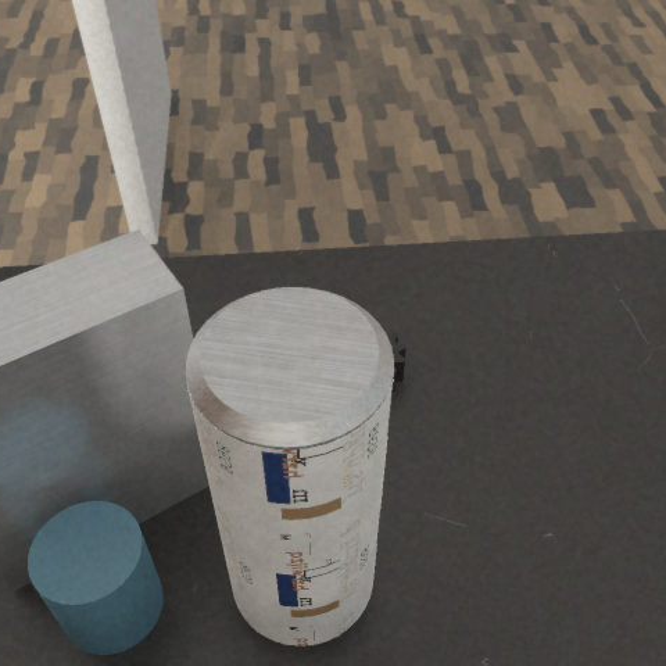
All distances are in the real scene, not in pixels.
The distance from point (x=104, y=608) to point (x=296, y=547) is 77mm.
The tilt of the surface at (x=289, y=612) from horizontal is 90 deg.
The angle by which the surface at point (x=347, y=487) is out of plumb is 0 deg.
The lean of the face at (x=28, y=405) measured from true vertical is 0 deg.
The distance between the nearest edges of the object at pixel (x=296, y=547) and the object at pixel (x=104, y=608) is 26mm.
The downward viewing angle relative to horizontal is 48 deg.
